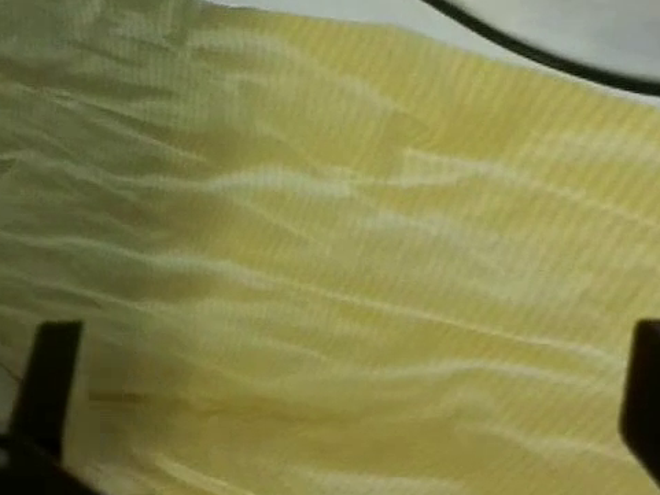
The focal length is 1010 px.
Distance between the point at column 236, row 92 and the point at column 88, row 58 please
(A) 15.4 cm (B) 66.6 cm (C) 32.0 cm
A
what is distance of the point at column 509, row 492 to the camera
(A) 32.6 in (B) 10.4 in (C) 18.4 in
A
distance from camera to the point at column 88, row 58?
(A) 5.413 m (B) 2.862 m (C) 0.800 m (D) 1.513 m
C
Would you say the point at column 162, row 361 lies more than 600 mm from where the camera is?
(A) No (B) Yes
B
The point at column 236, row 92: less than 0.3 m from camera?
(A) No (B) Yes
A
